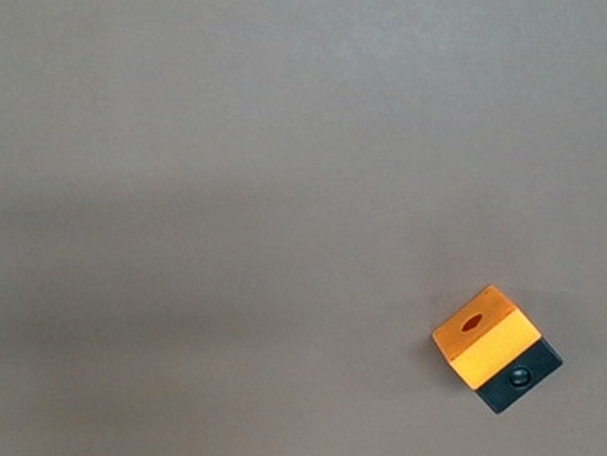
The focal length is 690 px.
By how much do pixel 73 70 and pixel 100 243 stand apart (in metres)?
0.15

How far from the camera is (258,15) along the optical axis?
0.58 metres

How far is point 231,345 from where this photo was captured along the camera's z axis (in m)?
0.63

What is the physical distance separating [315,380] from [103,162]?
27.5 cm

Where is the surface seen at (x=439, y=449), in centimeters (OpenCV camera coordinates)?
(13.2, 21.6, 65.5)

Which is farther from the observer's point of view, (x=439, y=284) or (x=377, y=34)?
(x=439, y=284)

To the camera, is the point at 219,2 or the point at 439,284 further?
the point at 439,284

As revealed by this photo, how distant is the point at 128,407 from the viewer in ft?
2.10

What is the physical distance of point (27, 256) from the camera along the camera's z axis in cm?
60.9

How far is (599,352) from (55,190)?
1.692ft

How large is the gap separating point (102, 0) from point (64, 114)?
3.83 inches

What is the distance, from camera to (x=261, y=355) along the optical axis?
633mm

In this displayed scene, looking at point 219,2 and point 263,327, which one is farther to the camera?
point 263,327

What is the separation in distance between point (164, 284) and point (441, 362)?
0.27 metres

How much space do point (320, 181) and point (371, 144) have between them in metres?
0.05

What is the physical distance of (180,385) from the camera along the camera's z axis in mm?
636

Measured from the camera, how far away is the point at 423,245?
0.62 meters

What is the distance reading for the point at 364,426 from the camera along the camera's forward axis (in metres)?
0.65

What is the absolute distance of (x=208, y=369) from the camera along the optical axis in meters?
0.63

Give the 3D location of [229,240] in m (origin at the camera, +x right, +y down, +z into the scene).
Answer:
(-0.066, 0.012, 0.611)

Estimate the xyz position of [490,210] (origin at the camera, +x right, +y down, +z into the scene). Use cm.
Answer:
(16.4, -1.4, 61.1)
